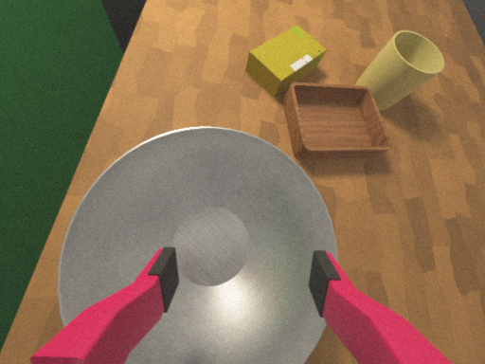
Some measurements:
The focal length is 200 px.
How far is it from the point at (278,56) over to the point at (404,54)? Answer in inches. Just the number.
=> 7.8
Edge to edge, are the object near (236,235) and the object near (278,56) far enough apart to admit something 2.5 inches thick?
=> Yep.
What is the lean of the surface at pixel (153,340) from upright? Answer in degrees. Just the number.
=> 39
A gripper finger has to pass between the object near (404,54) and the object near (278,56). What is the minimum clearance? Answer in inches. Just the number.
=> 2.7
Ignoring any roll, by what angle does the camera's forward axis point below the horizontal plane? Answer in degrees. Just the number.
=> 68
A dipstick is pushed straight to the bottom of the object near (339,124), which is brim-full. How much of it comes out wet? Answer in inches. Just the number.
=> 0.9
